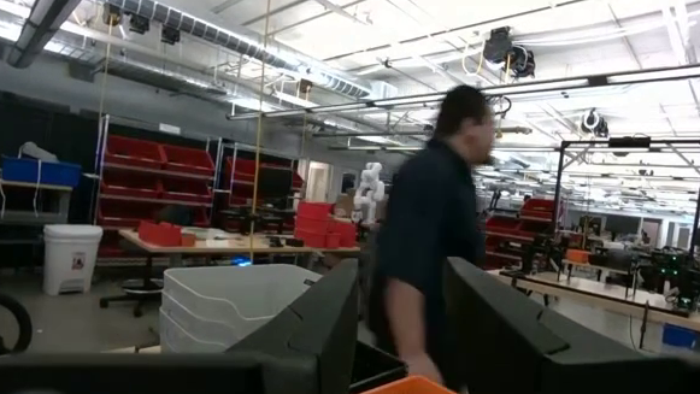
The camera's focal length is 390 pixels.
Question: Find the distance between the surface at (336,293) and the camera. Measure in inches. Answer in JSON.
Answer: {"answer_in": 3}

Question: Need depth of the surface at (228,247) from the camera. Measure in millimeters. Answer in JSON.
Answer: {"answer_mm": 2441}

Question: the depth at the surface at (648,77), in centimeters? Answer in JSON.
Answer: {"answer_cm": 262}

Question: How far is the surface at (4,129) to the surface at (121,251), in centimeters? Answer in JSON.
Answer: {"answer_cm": 134}

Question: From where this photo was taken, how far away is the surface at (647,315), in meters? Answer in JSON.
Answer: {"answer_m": 2.02}

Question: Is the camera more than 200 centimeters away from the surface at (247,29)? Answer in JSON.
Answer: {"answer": true}

